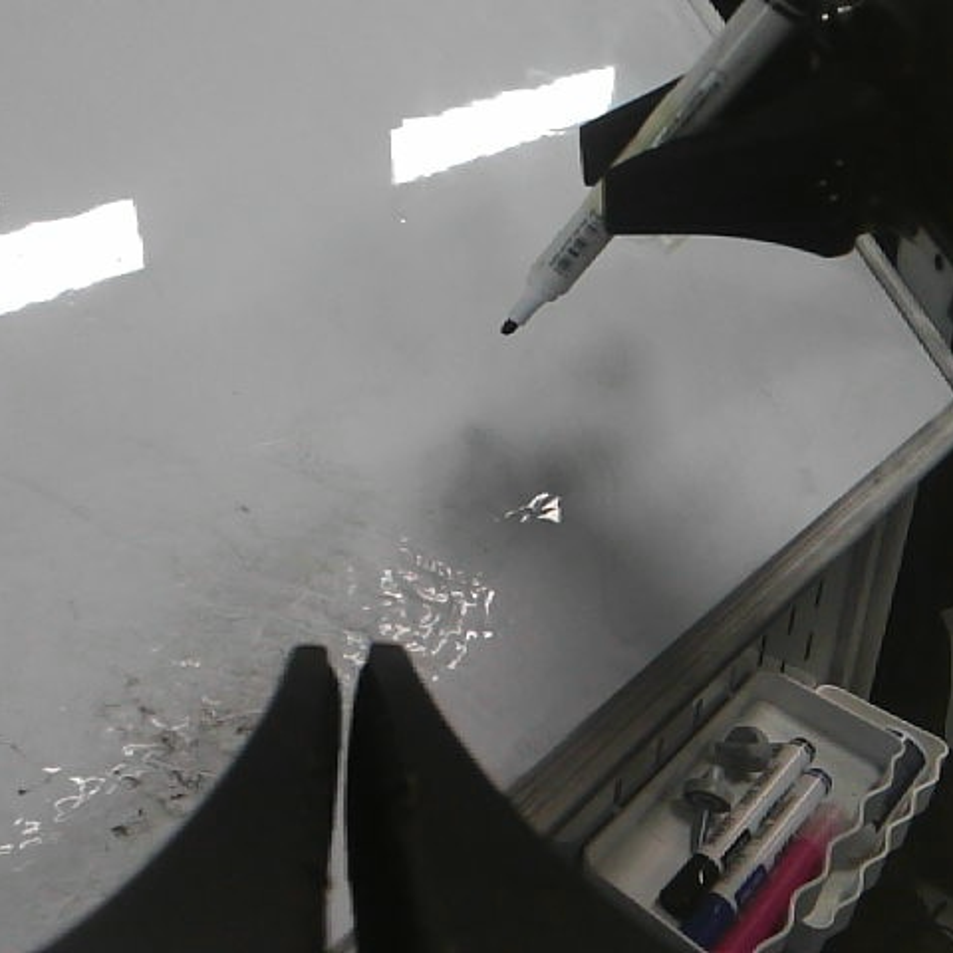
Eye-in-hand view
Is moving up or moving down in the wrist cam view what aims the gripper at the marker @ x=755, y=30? Up
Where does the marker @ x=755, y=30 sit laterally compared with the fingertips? Right: 11.7 centimeters
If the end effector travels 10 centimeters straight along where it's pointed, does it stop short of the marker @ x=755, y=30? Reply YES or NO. YES
